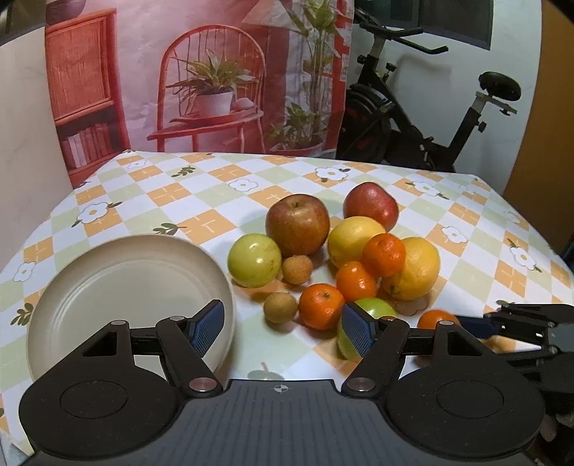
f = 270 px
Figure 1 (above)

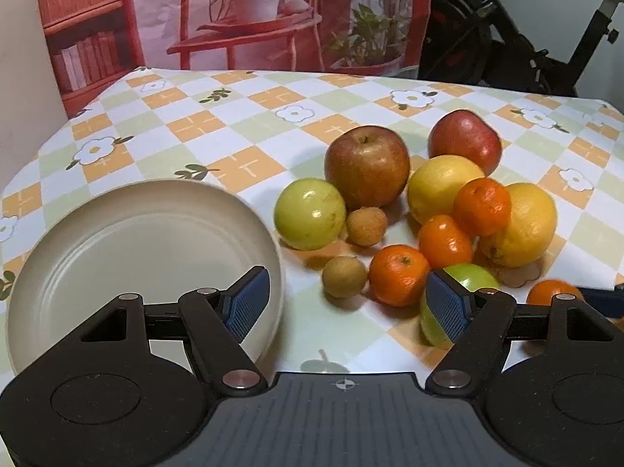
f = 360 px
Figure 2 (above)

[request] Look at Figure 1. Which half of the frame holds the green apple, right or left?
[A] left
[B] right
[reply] B
